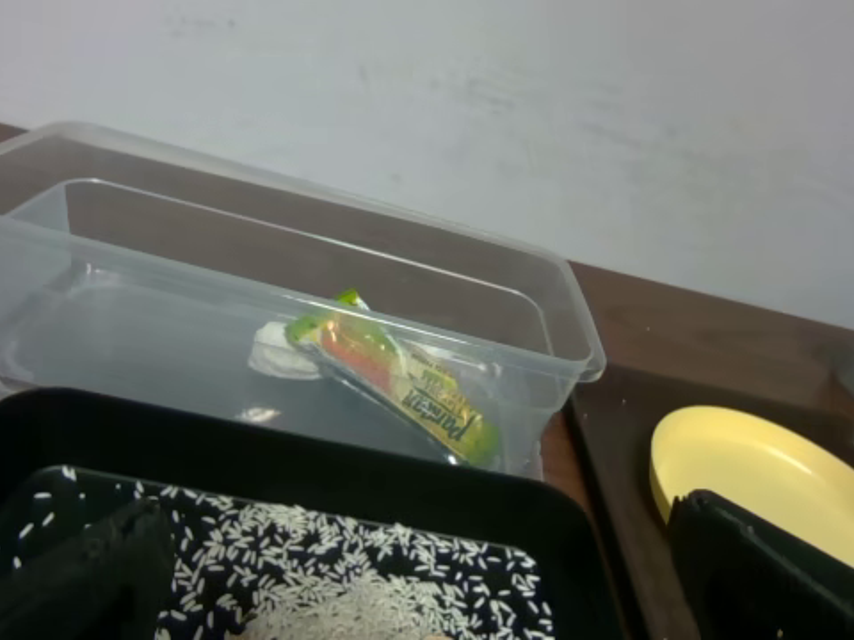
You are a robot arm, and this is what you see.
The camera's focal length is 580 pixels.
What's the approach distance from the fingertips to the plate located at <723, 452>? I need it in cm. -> ~25.2 centimetres
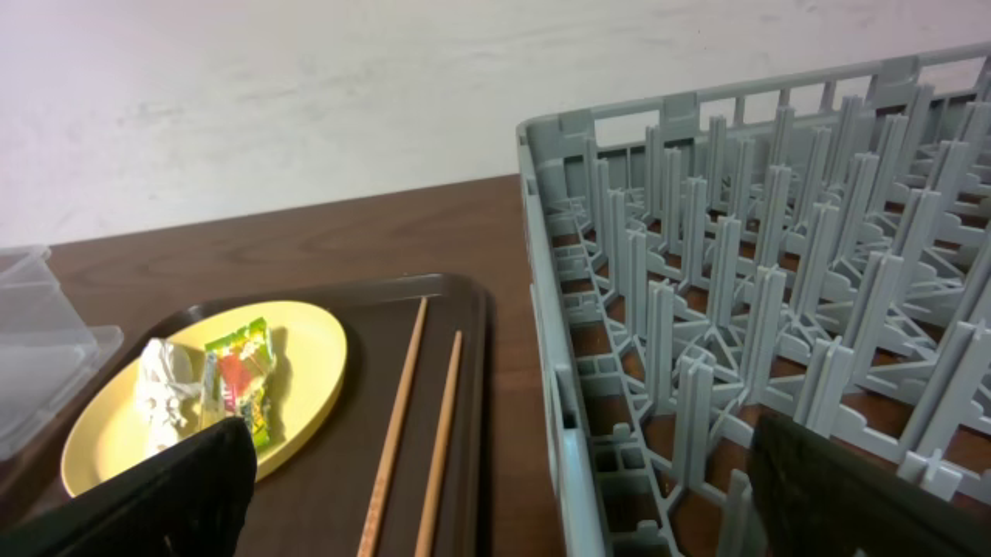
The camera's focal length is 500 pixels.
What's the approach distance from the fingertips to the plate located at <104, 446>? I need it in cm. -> ~18.0 centimetres
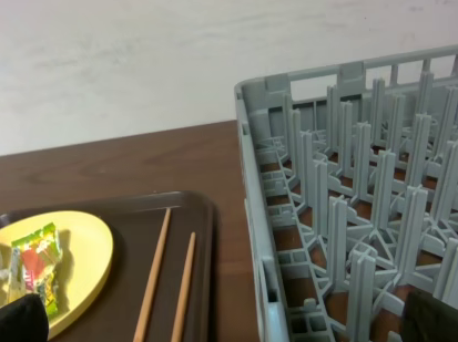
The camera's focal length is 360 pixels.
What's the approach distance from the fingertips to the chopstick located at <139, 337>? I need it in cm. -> ~13.5 centimetres
